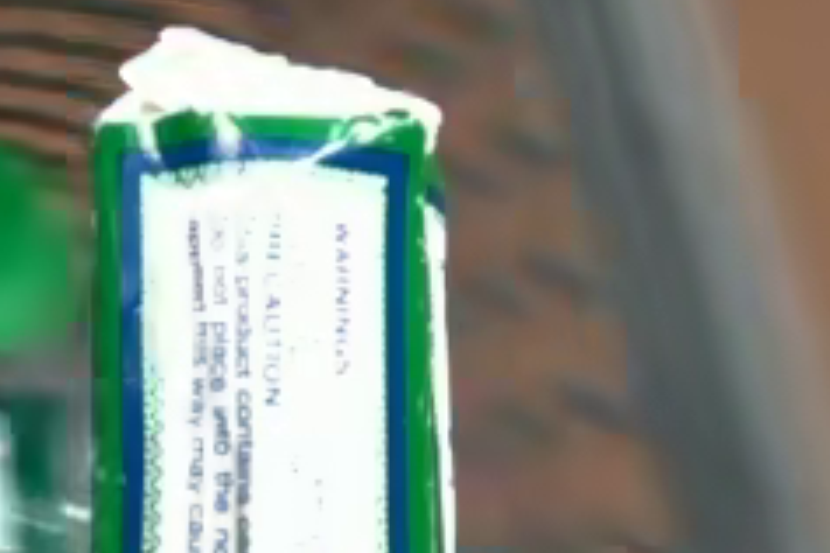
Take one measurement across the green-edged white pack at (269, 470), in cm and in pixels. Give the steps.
True size ≈ 2.5 cm
Opposite edges: (99, 470), (450, 470)
Size in the image = 450 - 99 = 351 px
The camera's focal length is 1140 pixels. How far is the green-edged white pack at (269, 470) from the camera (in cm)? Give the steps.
Distance from the camera = focal length * true size / size in the image = 1140 * 2.5 / 351 = 8.1 cm
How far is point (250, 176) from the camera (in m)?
0.082
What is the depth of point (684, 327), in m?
0.270
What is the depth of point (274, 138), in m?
0.083
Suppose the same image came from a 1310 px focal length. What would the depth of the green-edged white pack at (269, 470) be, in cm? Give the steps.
Distance from the camera = focal length * true size / size in the image = 1310 * 2.5 / 351 = 9.3 cm
